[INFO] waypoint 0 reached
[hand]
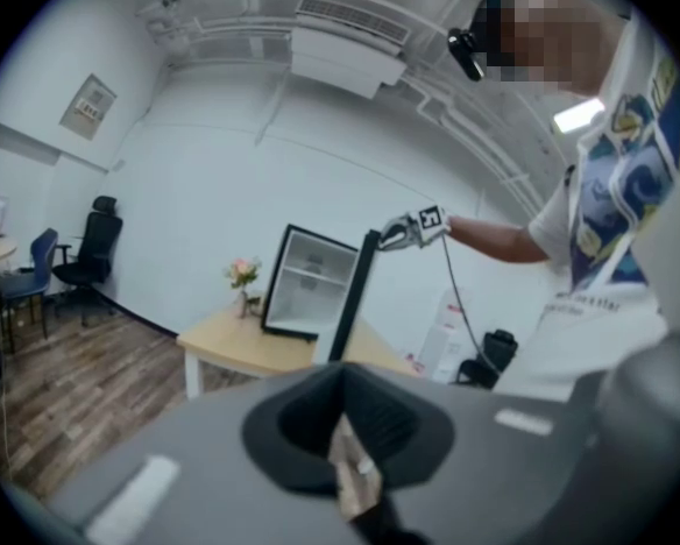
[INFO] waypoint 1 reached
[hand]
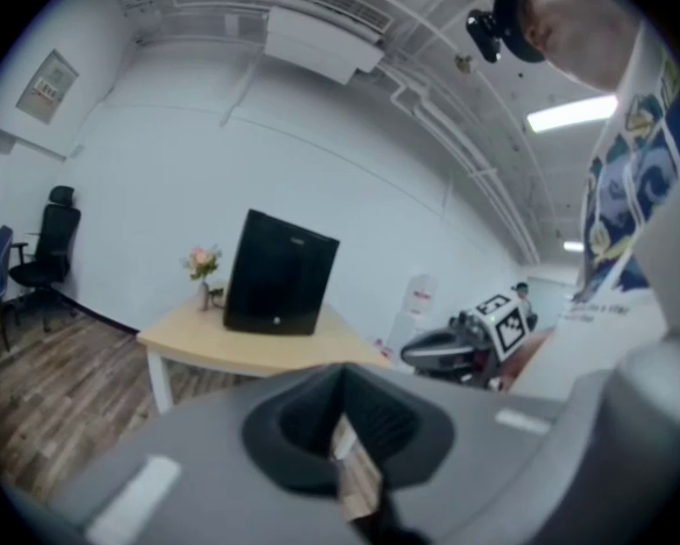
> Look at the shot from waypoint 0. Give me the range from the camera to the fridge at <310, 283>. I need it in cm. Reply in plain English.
The camera is 85 cm from the fridge at <310, 283>.
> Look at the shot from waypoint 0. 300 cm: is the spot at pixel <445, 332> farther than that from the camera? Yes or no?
No.
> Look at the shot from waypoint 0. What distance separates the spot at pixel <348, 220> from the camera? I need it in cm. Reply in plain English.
The depth is 157 cm.
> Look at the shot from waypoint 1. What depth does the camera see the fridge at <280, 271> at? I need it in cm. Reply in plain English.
I'd estimate 68 cm.
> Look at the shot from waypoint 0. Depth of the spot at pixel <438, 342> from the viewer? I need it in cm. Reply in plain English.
Close to 170 cm.
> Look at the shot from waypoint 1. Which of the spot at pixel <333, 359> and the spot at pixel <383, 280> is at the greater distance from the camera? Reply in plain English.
The spot at pixel <383, 280> is further.
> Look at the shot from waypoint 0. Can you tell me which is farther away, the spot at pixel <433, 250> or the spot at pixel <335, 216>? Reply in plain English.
That would be the spot at pixel <433, 250>.
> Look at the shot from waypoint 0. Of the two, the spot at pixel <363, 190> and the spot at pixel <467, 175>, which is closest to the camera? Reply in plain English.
The spot at pixel <363, 190> is in front.
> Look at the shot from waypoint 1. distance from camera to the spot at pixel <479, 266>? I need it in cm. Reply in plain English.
Roughly 269 cm.
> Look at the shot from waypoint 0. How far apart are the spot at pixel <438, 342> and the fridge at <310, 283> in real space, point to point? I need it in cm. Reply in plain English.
Estimated: 165 cm.
